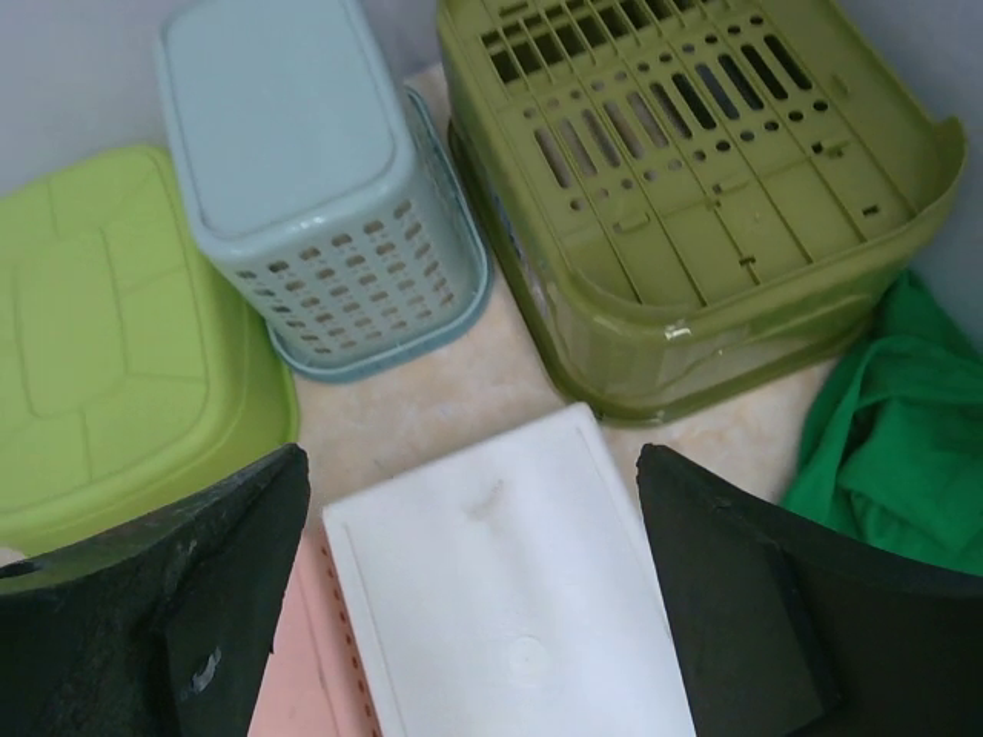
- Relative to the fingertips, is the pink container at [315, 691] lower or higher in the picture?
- lower
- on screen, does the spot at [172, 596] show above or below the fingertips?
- below
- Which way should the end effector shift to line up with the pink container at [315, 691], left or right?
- left
